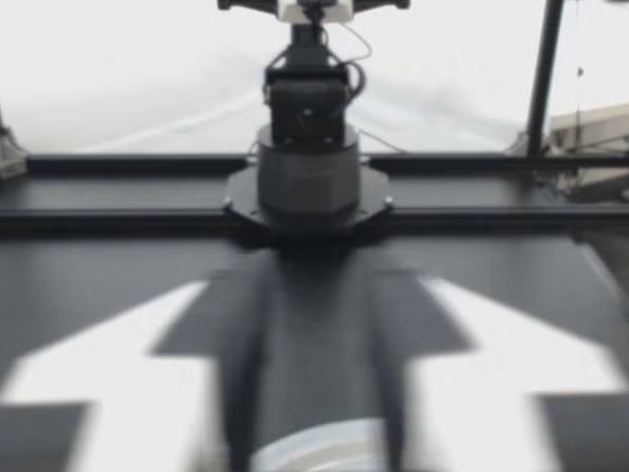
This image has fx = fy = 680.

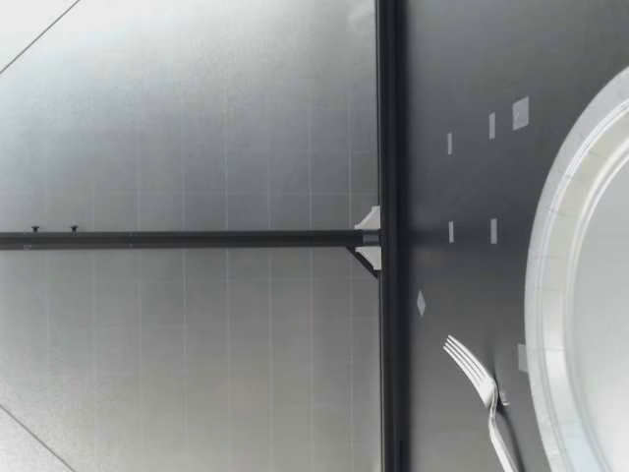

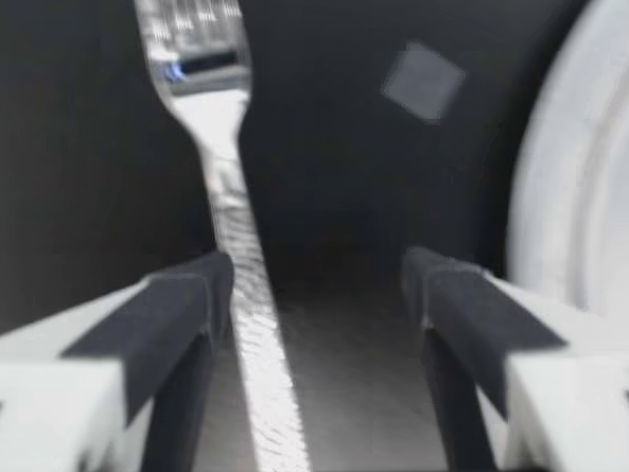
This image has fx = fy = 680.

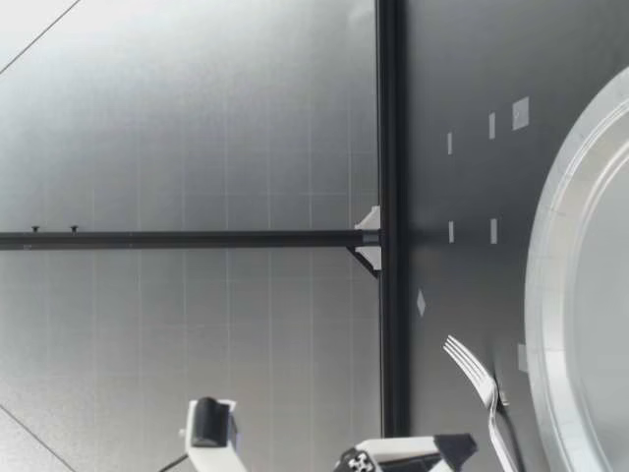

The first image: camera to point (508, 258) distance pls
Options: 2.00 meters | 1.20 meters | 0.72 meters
0.72 meters
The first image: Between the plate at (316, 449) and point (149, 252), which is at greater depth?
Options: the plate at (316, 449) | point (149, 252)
point (149, 252)
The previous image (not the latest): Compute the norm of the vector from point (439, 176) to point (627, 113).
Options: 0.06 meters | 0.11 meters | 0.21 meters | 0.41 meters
0.06 meters
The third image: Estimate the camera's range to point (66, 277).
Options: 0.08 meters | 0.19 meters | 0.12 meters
0.19 meters
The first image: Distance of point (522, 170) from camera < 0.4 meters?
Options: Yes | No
No
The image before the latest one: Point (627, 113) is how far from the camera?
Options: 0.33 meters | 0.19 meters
0.19 meters
